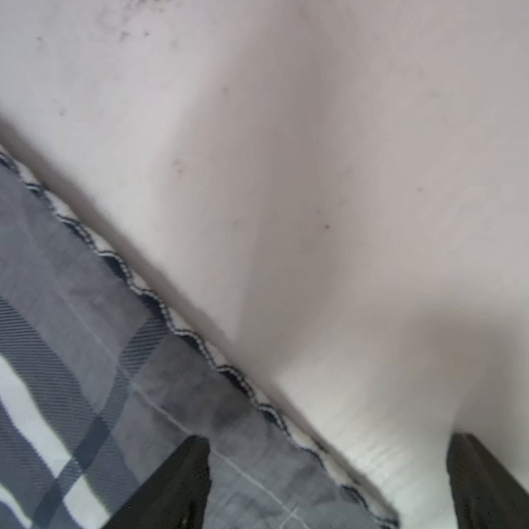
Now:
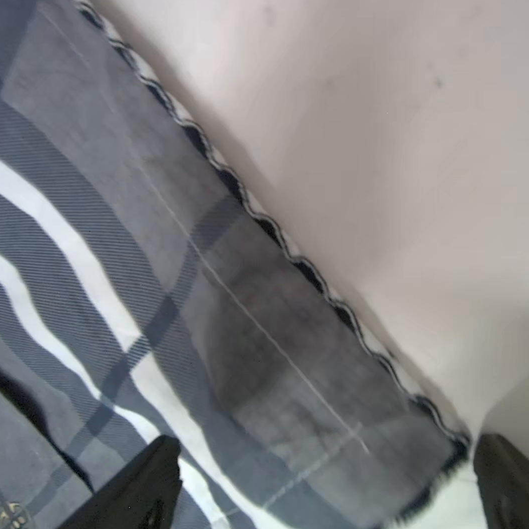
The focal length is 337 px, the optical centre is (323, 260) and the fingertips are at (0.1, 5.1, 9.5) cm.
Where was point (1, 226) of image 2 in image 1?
out of view
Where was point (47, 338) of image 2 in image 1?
out of view
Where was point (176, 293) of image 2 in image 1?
[106, 413]
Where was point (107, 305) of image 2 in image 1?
[35, 429]
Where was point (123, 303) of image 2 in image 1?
[51, 427]
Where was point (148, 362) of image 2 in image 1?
[81, 486]
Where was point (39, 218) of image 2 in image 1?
out of view
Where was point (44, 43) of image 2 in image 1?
out of view
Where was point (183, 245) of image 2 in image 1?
[112, 369]
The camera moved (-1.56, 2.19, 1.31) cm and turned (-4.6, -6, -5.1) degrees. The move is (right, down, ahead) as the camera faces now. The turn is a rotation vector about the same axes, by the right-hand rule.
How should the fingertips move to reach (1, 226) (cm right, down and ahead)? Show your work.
Match in image 1: out of view, so can't triangulate
Estimated depth: about 12.7 cm
Right of the camera = (x - centre x) * depth / focal length = (1 - 323) * 12.7 / 337 = -12.1 cm
Down from the camera = (y - centre y) * depth / focal length = (226 - 260) * 12.7 / 337 = -1.3 cm
Offset = (right, down, depth) - fingertips = (-12.1, -1.3, 12.7) - (0.1, 5.1, 9.5) = (-12.2, -6.4, 3.2) cm
Between the fingers? no
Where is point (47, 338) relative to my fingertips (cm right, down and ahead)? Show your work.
Match in image 1: out of view, so can't triangulate
Estimated depth: about 13.5 cm
Right of the camera: about -11.1 cm
Down from the camera: about 2.9 cm
Offset = (right, down, depth) - fingertips = (-11.1, 2.9, 13.5) - (0.1, 5.1, 9.5) = (-11.2, -2.2, 4.0) cm
Between the fingers? no
